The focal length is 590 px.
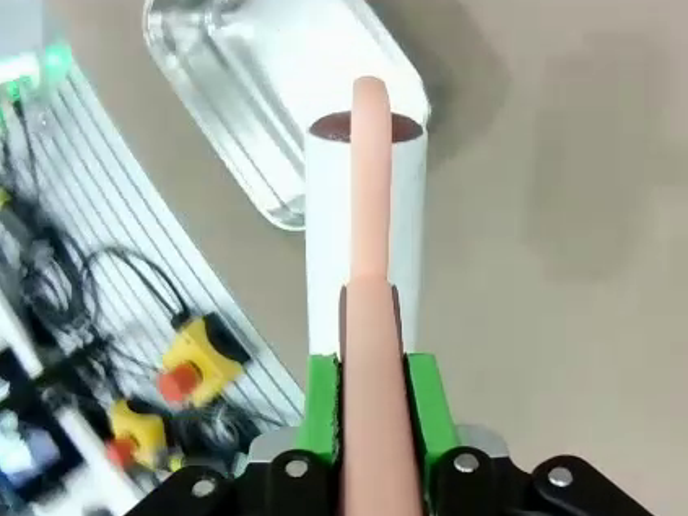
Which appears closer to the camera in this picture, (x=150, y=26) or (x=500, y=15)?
(x=500, y=15)

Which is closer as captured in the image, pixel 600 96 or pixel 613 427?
pixel 600 96

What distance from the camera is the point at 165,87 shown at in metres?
0.428

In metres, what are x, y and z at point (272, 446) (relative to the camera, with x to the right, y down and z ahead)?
(-0.017, 0.043, 0.131)

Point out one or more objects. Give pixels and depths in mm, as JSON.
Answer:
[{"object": "steel pan", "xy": [261, 43], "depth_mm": 377}, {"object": "roller", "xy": [368, 214], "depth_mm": 180}]

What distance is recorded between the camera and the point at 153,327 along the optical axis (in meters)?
0.757

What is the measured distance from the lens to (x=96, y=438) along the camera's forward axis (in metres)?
0.890

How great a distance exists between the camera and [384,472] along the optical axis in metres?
0.119

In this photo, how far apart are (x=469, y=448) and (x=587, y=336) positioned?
0.806 ft

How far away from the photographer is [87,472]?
0.940 meters

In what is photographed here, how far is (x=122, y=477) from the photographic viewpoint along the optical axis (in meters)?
0.890

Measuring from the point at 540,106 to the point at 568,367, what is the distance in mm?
161

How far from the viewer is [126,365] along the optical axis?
2.701 feet

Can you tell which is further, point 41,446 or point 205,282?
point 41,446

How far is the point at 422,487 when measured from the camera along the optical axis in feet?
0.398

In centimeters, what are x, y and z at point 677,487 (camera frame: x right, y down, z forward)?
(22.3, 15.7, 33.4)

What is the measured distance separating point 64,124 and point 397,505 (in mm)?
756

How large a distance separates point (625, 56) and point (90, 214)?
0.687m
